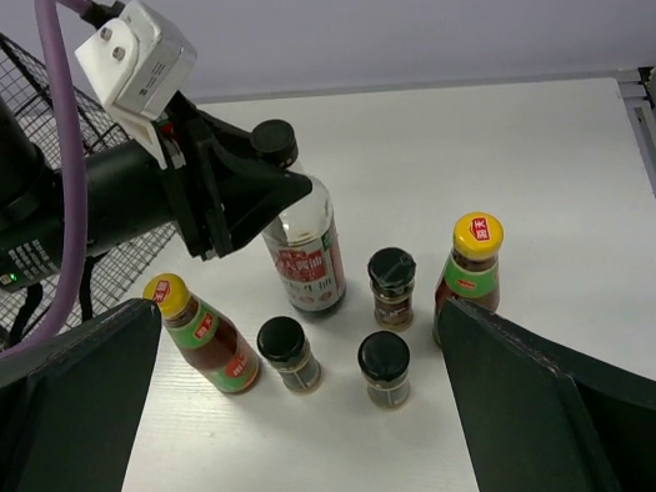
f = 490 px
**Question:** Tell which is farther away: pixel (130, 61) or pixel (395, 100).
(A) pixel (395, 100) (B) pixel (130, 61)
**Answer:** A

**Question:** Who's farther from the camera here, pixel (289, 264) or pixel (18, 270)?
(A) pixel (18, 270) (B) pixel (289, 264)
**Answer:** B

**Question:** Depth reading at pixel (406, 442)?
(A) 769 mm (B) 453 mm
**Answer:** B

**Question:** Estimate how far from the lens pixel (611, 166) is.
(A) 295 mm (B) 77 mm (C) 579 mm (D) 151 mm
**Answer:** C

